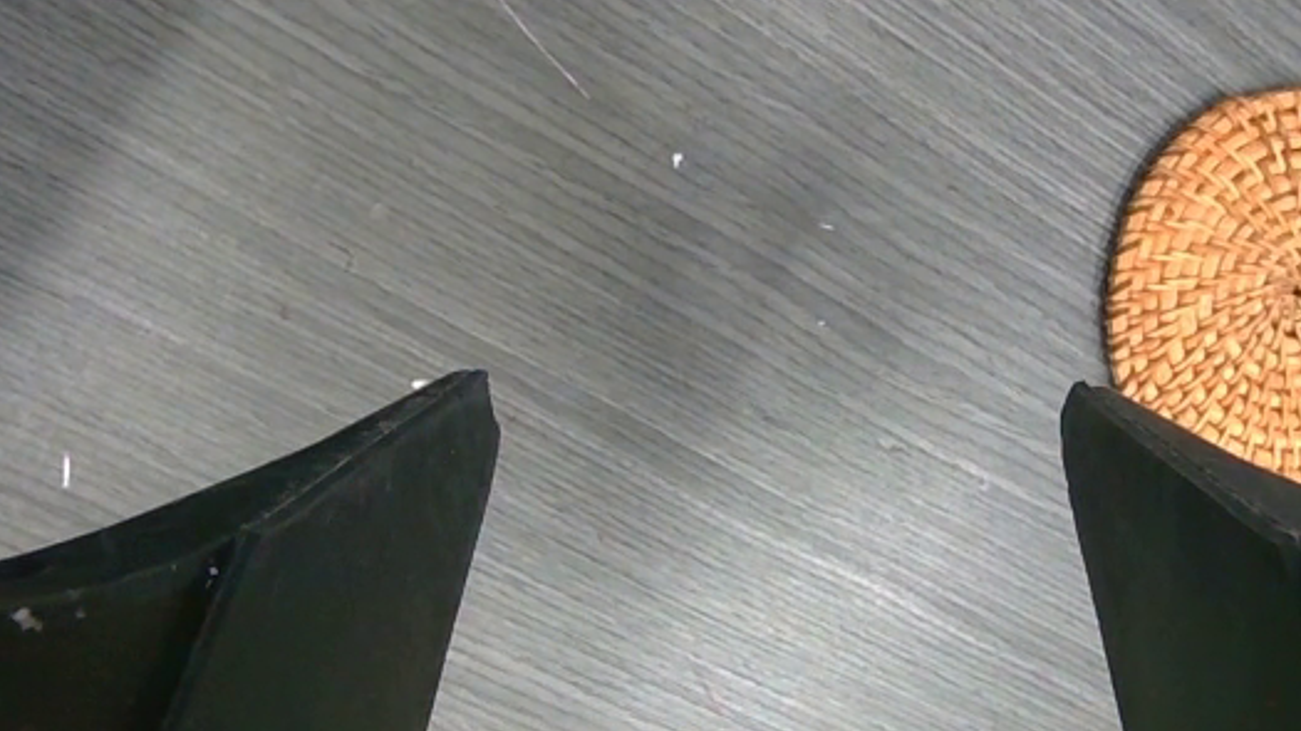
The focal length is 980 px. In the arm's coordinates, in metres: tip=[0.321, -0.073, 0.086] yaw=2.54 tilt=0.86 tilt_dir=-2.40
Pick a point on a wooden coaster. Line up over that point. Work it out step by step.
Wooden coaster: at (1289, 308)
Where the gripper would land: (700, 347)
Offset right in the picture: about 0.148 m
Offset up in the picture: about 0.008 m
Picture right, in the arm's axes = (cos(yaw), sin(yaw)) = (cos(2.54), sin(2.54)) = (-0.824, 0.566)
Picture up, in the arm's axes = (-sin(yaw), cos(yaw)) = (-0.566, -0.824)
Move = offset right * picture right + offset up * picture up = 0.148 * (-0.824, 0.566) + 0.008 * (-0.566, -0.824) = (-0.126, 0.077) m
Target = tip + move = (0.321, -0.073) + (-0.126, 0.077) = (0.195, 0.004) m
Length of the move = sqrt((-0.126)^2 + 0.077^2) = 0.148 m
Lined up already (within 0.02 m)? 0.148 >= 0.02, so no
